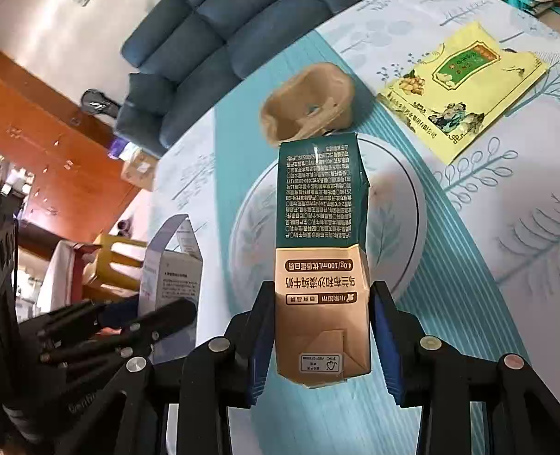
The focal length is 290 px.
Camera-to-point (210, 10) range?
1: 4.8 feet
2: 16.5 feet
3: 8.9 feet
1

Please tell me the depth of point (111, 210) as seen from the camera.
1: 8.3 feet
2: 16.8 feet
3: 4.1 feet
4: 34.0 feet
1

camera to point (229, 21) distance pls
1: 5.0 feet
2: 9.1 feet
1

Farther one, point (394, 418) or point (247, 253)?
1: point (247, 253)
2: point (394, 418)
1

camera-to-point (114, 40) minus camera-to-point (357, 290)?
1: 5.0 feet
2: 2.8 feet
1

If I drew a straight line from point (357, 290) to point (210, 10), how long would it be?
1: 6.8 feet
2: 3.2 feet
1

